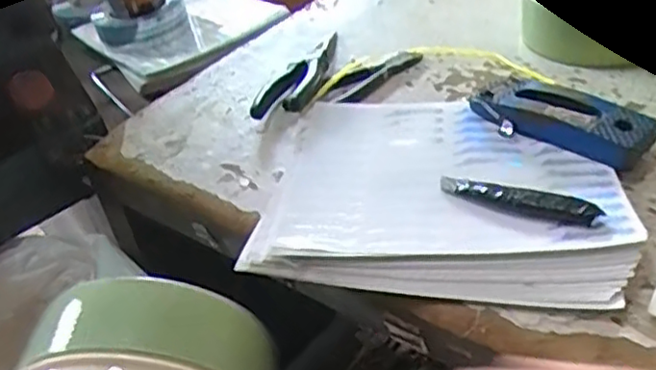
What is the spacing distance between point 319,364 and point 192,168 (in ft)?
1.778

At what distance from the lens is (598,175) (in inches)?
18.63

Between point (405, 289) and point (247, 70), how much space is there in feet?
1.160

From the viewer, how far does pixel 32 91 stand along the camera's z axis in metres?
0.598

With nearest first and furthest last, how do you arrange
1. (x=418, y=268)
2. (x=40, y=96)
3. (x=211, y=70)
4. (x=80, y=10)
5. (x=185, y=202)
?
(x=418, y=268) → (x=185, y=202) → (x=40, y=96) → (x=211, y=70) → (x=80, y=10)

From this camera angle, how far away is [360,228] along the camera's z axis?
45.2 cm

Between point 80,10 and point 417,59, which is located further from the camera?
point 80,10

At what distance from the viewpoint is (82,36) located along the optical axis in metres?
0.870

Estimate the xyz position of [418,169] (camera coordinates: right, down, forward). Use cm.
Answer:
(6.7, -1.2, 49.8)

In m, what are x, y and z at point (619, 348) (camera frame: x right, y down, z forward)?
(0.161, 0.090, 0.372)

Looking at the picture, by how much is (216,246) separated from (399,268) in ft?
0.604

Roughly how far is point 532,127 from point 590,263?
5.89 inches

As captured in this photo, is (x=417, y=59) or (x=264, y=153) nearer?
(x=264, y=153)

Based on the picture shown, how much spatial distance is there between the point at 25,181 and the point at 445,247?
0.458 metres

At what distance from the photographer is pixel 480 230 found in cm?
43.9

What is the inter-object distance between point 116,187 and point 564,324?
390 millimetres

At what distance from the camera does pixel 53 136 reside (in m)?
0.674

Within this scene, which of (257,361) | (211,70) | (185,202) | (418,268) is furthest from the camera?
(211,70)

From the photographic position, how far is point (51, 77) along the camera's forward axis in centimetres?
62.5

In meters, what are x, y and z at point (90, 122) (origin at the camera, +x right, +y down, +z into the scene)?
(-0.238, -0.062, 0.675)

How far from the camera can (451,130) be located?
0.540 meters

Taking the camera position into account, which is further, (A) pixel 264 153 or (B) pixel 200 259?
(B) pixel 200 259

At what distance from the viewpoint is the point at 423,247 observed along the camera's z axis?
435 mm
